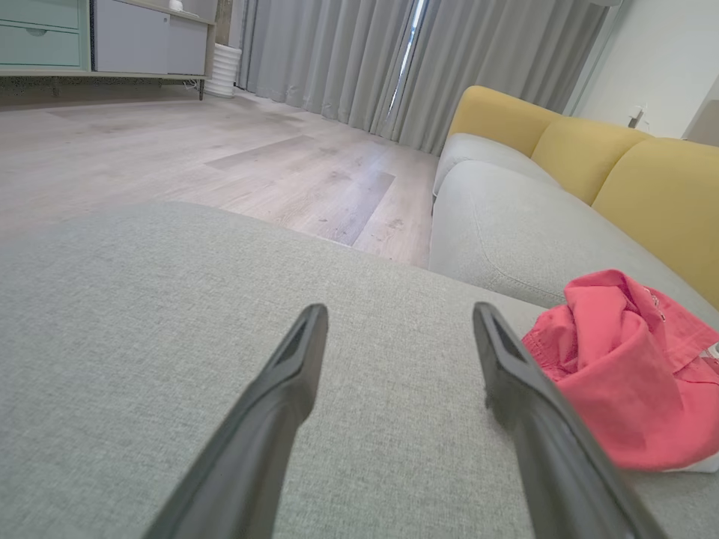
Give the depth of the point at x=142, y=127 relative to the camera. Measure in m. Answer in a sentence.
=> The camera is 1.83 meters from the point at x=142, y=127.
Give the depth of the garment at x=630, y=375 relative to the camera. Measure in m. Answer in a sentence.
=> The camera is 0.21 meters from the garment at x=630, y=375.
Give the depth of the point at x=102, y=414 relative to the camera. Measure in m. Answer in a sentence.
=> The camera is 0.18 meters from the point at x=102, y=414.
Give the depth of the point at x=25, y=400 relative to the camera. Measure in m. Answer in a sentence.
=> The camera is 0.18 meters from the point at x=25, y=400.
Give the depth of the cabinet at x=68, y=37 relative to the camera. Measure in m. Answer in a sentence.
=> The camera is 1.67 meters from the cabinet at x=68, y=37.
